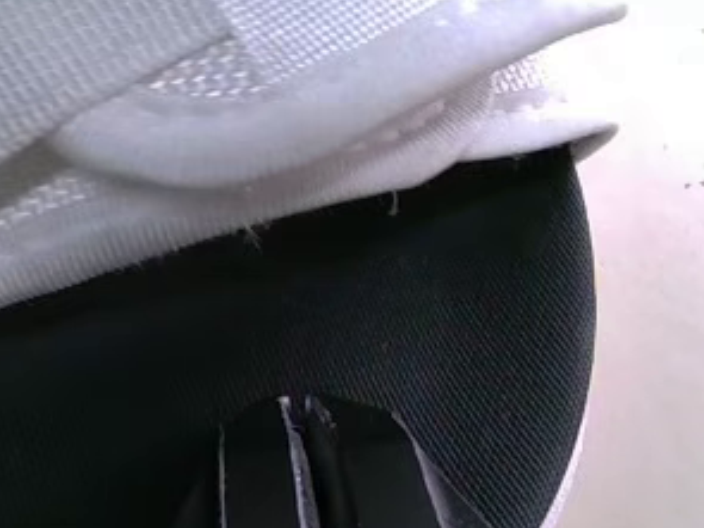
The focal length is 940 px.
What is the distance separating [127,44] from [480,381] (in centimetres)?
5.5

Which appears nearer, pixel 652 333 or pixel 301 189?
pixel 301 189

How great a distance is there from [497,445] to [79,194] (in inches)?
2.13

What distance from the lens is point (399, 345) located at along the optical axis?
4.34 inches

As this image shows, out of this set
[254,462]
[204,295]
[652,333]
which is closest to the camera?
[254,462]

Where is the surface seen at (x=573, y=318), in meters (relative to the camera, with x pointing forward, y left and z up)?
(0.116, -0.026, -0.007)

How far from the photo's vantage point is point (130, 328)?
0.341 feet

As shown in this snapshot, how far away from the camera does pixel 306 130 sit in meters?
0.089

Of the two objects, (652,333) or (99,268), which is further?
(652,333)

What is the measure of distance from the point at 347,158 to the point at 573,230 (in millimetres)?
37

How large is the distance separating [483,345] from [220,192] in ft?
0.129

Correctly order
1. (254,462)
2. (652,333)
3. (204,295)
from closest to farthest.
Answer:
(254,462), (204,295), (652,333)

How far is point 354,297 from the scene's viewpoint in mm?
111

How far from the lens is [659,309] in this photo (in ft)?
0.484

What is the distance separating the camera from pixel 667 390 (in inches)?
5.46

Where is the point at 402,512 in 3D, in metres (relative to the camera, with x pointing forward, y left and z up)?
(0.071, -0.004, -0.019)

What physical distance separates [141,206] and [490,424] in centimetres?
4.7

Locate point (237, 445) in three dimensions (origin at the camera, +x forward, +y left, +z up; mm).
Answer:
(83, 10, -16)

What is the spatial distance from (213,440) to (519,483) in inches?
1.37

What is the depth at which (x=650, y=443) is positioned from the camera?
133 millimetres

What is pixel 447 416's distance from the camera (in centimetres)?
10.8

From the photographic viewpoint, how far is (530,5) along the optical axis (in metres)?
0.097

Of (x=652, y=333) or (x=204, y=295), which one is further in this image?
(x=652, y=333)
